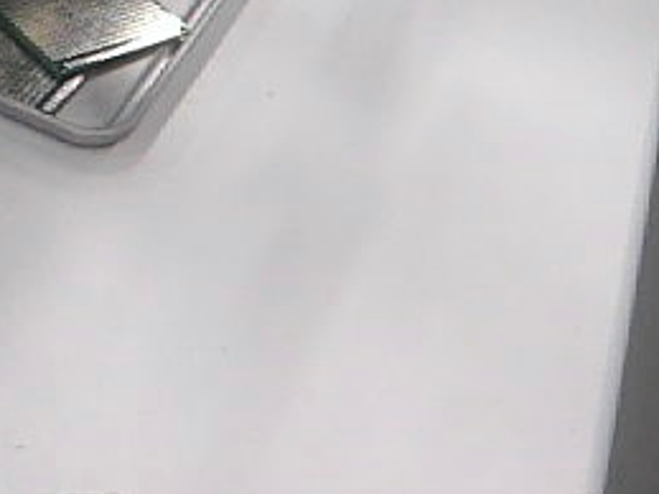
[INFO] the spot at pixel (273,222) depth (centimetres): 42
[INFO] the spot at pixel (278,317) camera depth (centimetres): 39
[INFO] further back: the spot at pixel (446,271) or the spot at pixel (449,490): spot at pixel (446,271)
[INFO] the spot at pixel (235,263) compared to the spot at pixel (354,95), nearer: spot at pixel (235,263)
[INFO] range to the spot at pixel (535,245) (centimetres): 45
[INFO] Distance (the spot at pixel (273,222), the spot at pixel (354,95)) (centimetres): 8
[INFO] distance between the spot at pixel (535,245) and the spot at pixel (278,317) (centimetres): 11
